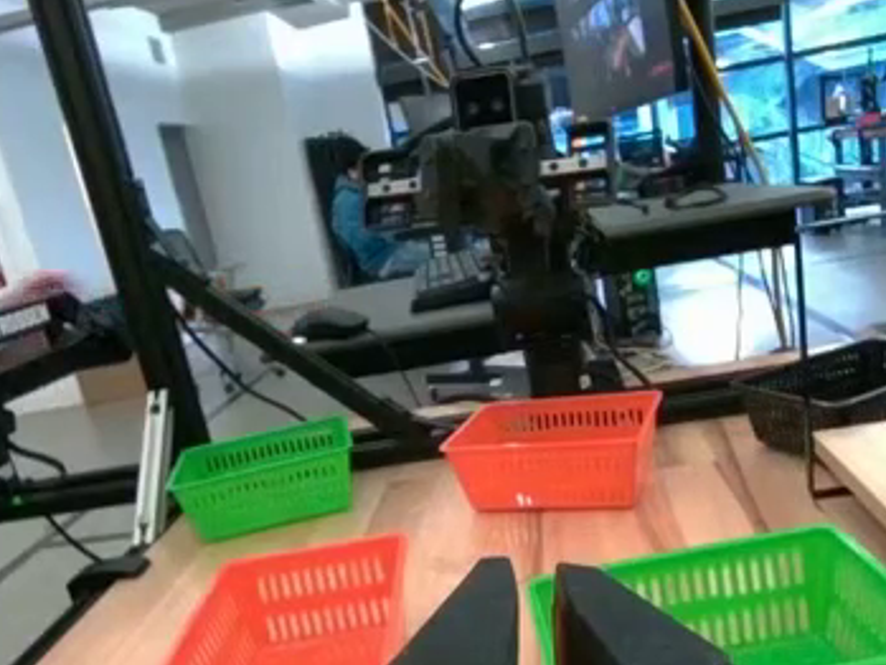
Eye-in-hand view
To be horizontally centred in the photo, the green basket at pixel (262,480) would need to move right.
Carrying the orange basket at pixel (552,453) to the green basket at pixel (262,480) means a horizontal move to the left in the frame.
